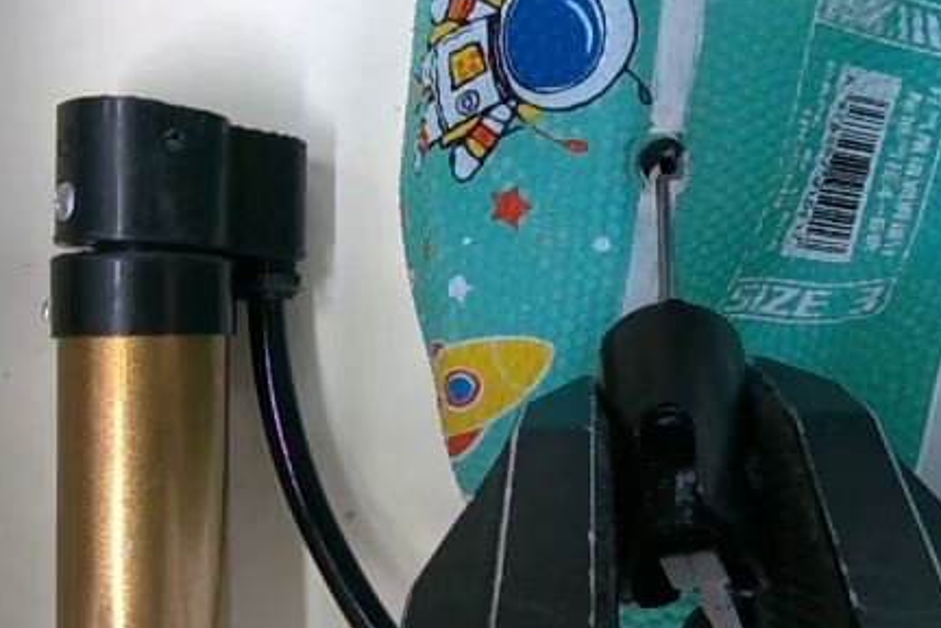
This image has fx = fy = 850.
Question: Need to know how long the barcode sticker at column 822, row 234 is before moving on. Measure in meters. Roughly is fine.
Answer: 0.03 m

